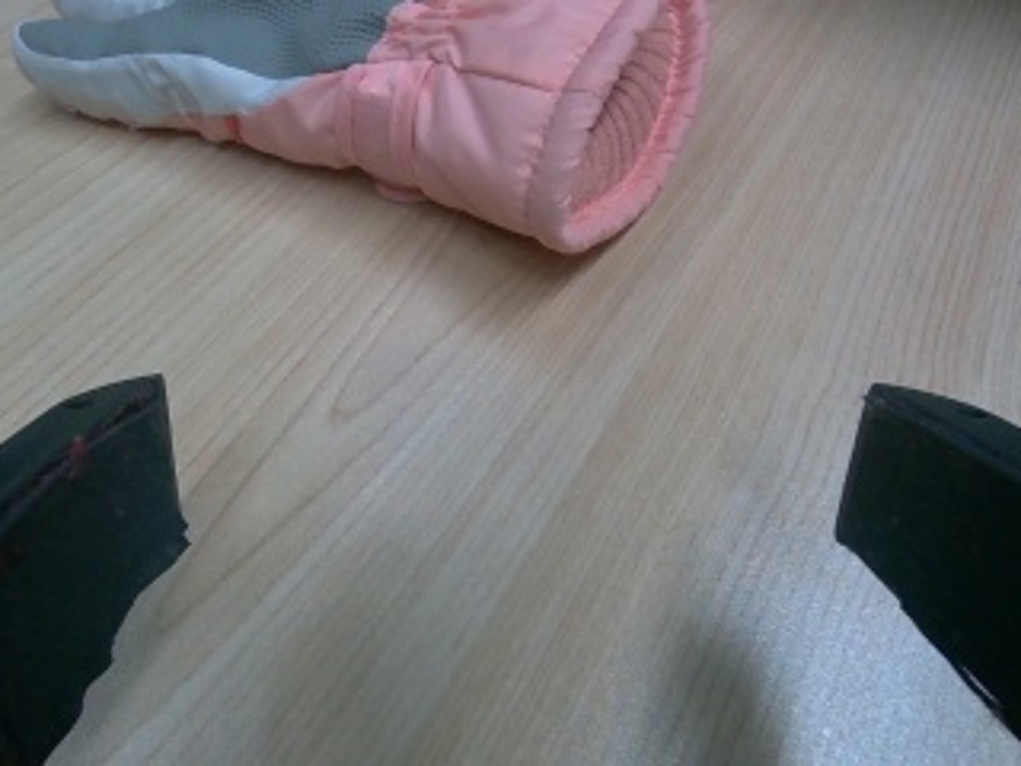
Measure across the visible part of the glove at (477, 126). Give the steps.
Physical size ≈ 15.5 cm
Opposite edges: (132, 126), (684, 126)
Apparent size = 684 − 132 = 552 px
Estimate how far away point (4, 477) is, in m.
0.065
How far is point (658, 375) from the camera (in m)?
0.142
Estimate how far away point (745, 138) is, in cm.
18.7
